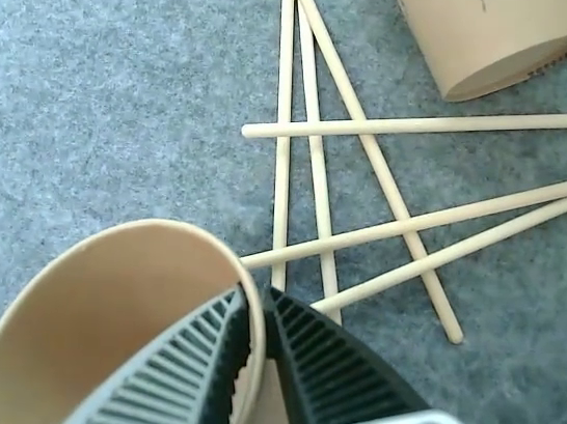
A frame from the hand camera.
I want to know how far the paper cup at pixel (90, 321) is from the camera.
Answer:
5.6 inches.
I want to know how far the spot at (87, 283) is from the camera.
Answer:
5.5 inches.
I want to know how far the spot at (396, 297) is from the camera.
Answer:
6.3 inches.
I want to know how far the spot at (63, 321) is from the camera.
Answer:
5.4 inches.
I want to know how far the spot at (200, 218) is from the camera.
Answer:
6.7 inches.
